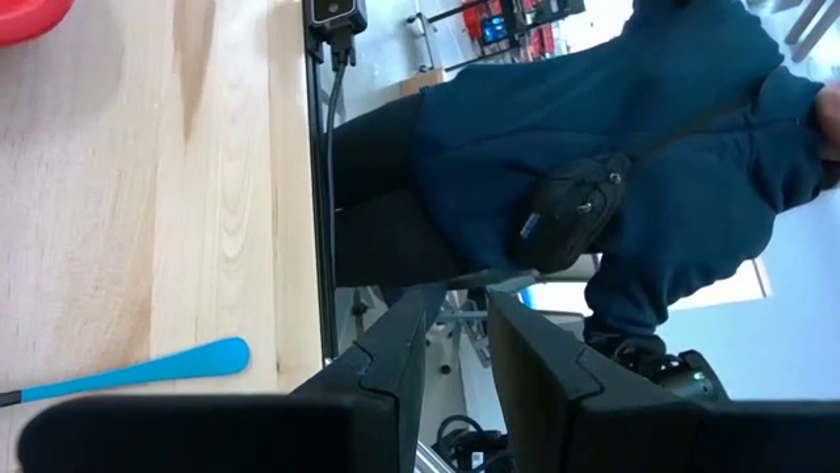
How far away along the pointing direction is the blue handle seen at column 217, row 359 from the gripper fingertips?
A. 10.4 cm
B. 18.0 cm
A

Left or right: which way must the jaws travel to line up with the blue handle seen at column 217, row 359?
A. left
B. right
A

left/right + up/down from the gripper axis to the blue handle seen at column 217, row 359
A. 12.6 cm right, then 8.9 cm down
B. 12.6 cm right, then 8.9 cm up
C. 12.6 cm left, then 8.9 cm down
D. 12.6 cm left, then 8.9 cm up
C

